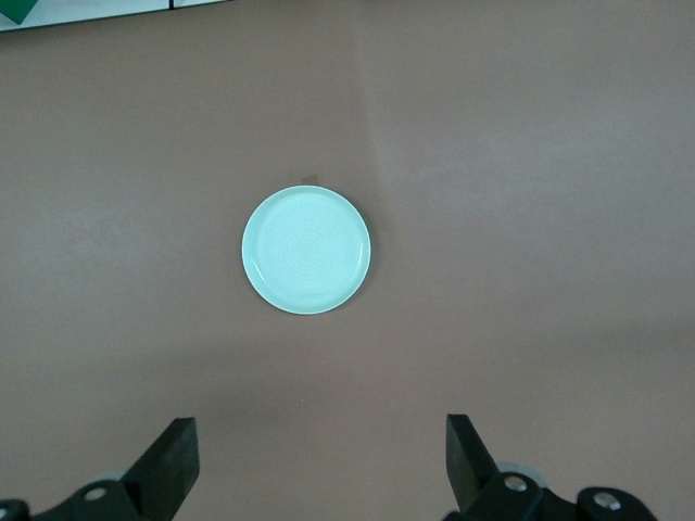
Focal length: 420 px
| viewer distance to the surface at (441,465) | 62.8 cm. |
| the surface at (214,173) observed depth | 61.9 cm. |
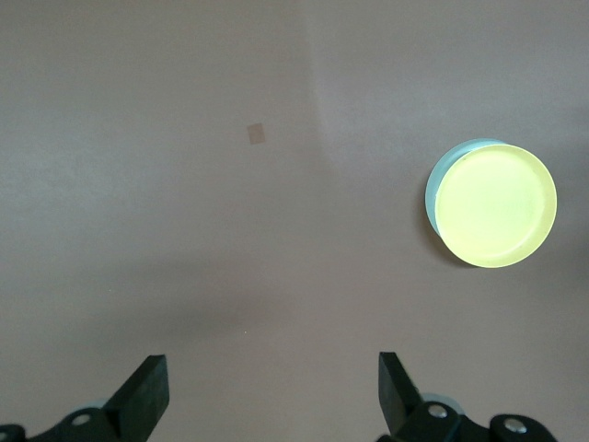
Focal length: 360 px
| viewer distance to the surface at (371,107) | 54.8 cm. |
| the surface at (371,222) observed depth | 56.7 cm. |
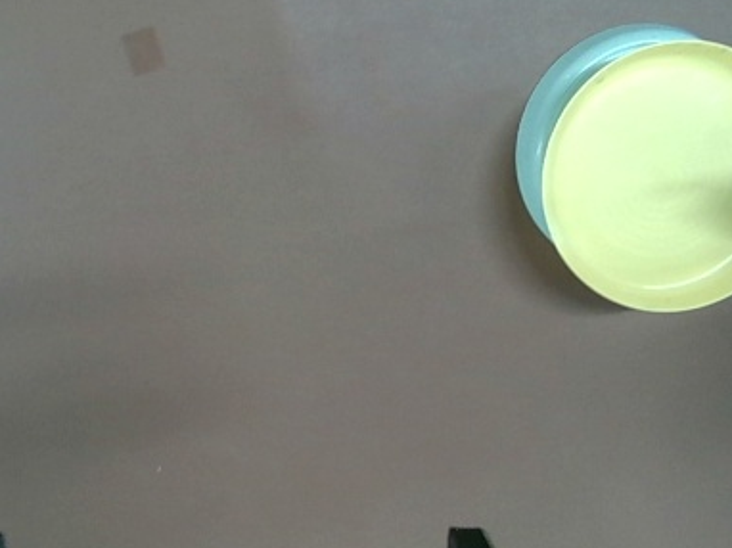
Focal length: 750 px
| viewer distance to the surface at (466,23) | 54.2 cm. |
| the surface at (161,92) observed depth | 51.9 cm. |
